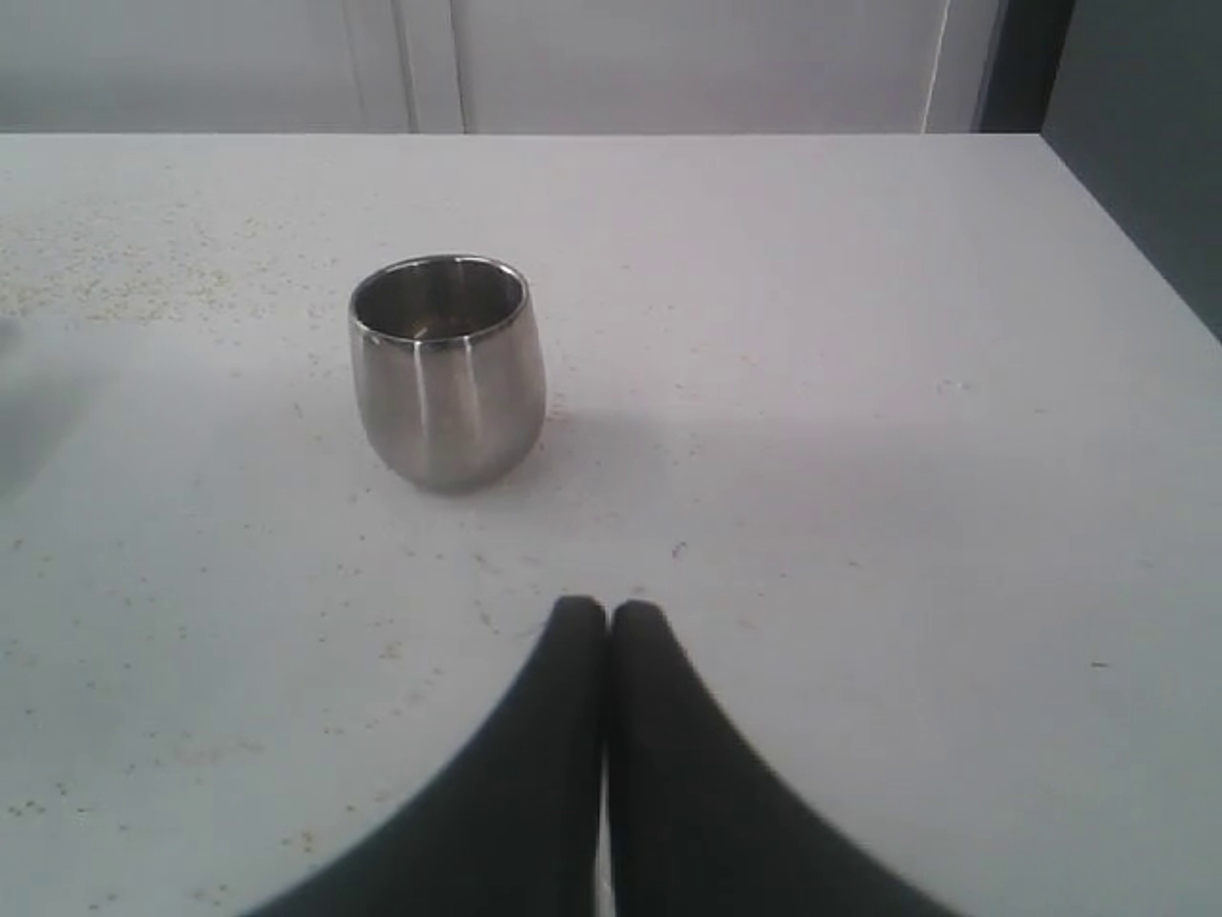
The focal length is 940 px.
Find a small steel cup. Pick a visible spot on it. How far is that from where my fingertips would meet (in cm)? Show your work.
Where the fingertips would meet: pixel (604, 666), depth ≈ 12.0 cm
Small steel cup: pixel (447, 369), depth ≈ 35.0 cm
Forward = object depth - fingertip depth = 35.0 - 12.0 = 23.0 cm
Right of the fingertips ≈ -5.9 cm
Down from the fingertips ≈ -4.9 cm
Total distance = √(forward² + right² + down²) = √(23.0² + (-5.9)² + (-4.9)²) = 24.2 cm
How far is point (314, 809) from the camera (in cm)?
28.2
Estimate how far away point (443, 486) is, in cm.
38.3
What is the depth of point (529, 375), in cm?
37.9
